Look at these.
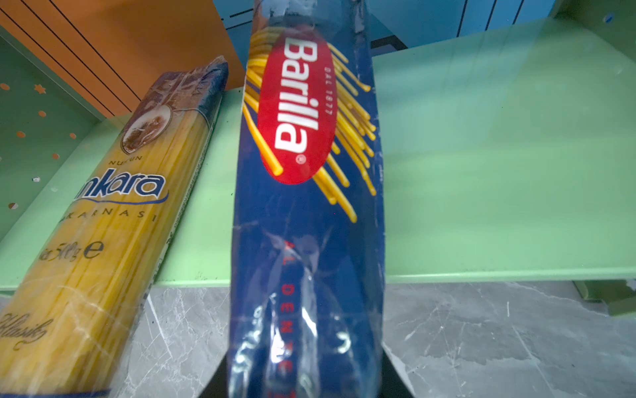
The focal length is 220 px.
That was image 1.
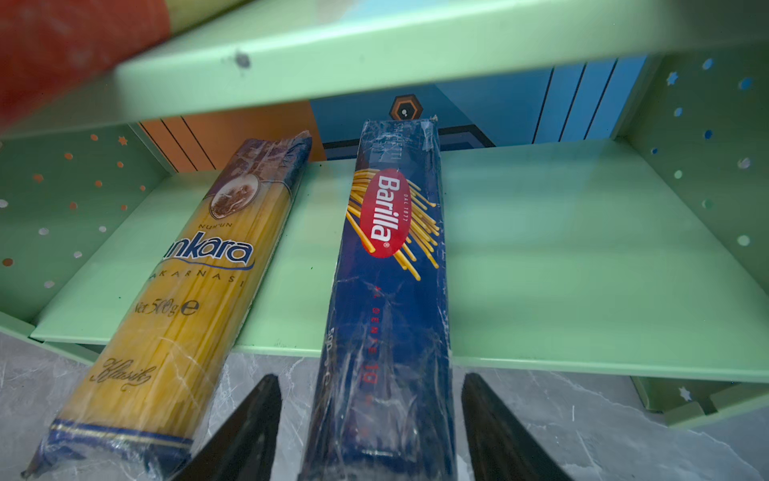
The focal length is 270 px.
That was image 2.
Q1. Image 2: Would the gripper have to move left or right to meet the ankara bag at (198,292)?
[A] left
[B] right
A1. A

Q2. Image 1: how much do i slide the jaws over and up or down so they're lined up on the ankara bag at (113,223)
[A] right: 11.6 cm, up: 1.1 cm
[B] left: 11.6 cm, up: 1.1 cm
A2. B

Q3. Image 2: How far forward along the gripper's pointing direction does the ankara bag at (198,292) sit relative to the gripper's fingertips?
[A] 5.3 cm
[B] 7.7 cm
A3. B

